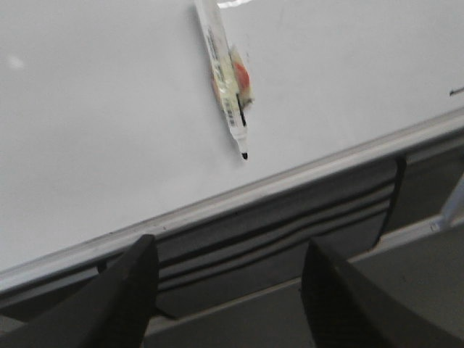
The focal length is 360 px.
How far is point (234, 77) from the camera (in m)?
0.276
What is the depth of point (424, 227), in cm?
69.1
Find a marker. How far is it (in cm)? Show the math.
Location: (228, 90)
Edges: (214, 81), (235, 76)
Apparent size = sqrt((235 - 214)^2 + (81 - 76)^2) = 22 px
Real size: about 1.7 cm
Depth = focal length * real size / apparent size = 360 * 1.7 / 22 = 27.8 cm
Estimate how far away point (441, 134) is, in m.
0.339
